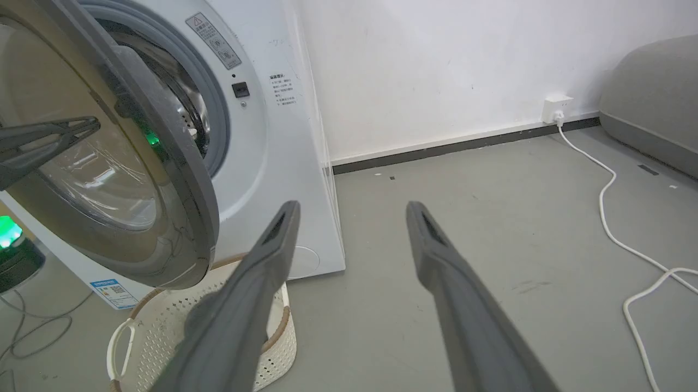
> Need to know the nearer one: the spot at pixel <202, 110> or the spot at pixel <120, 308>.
Pretty sure it's the spot at pixel <202, 110>.
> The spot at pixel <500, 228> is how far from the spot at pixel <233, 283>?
I'd say 79.2 centimetres.
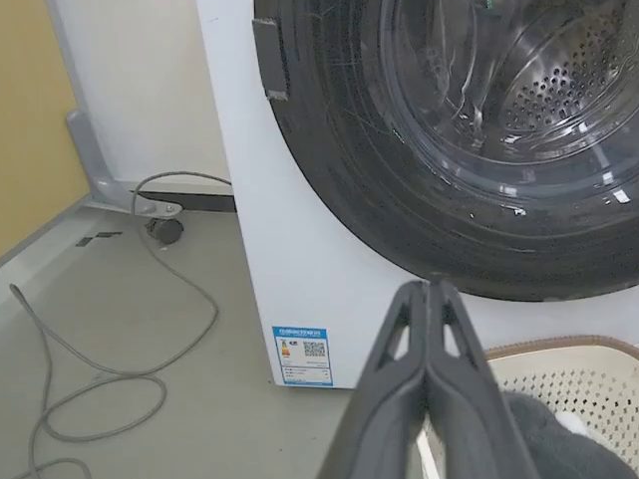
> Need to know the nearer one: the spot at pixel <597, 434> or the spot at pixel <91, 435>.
Pretty sure it's the spot at pixel <597, 434>.
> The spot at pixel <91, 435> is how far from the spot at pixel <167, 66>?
I'd say 68.3 centimetres.
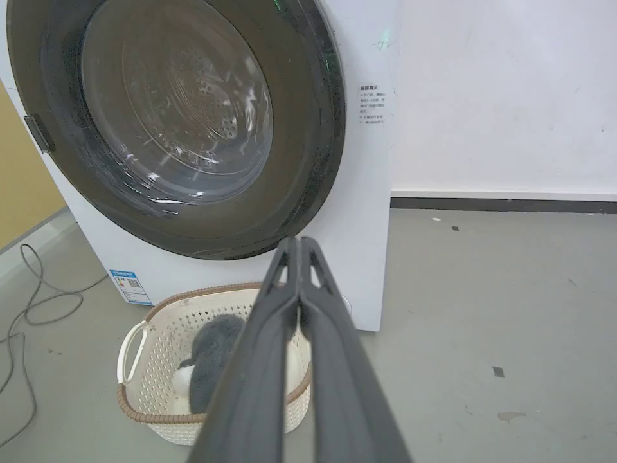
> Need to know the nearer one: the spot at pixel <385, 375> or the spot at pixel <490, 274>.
Pretty sure it's the spot at pixel <385, 375>.
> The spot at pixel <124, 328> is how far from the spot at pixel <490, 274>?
I'd say 88.5 centimetres.
